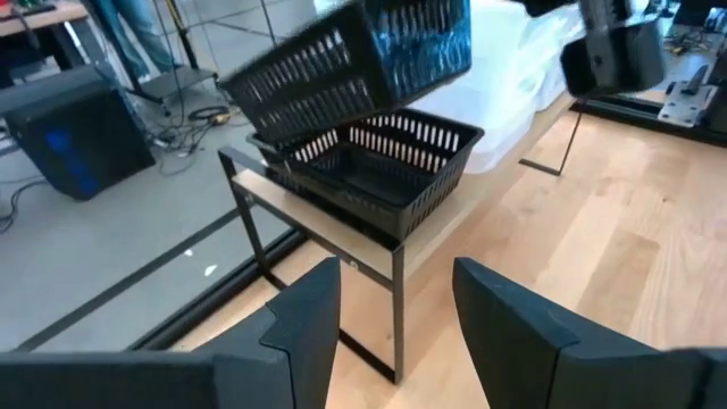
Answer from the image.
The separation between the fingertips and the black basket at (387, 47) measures 0.110m.
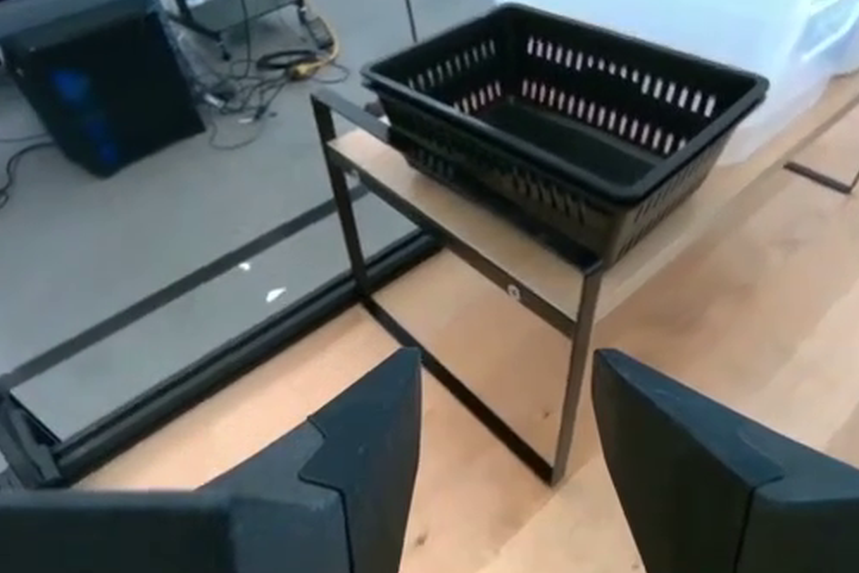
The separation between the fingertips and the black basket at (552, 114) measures 0.245m.
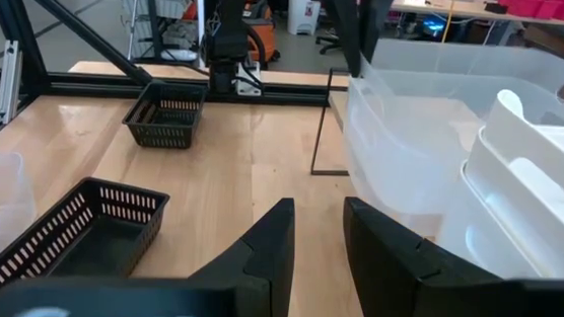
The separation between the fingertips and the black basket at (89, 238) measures 0.383m.
